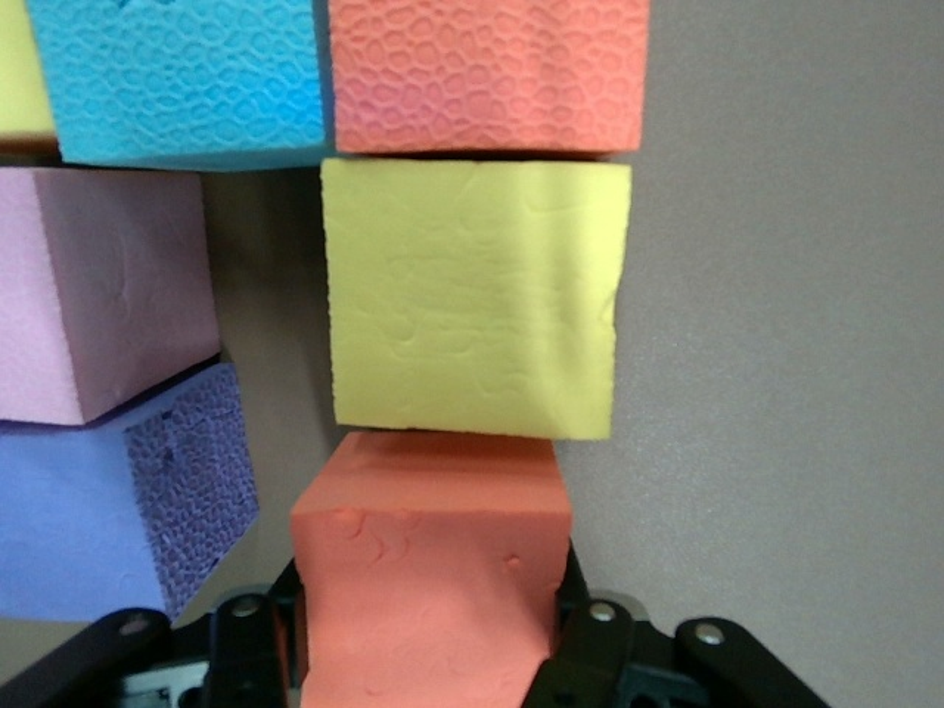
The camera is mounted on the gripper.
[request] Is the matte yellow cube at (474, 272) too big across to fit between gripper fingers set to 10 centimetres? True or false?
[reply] False
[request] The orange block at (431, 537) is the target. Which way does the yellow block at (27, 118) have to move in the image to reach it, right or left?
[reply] Right
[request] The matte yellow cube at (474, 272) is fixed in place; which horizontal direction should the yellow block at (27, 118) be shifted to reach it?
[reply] Right
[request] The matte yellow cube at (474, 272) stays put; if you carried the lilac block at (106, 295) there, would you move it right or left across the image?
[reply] Right
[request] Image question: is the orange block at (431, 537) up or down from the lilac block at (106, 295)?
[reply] Down
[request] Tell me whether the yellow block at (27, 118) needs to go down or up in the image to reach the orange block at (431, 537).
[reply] Down
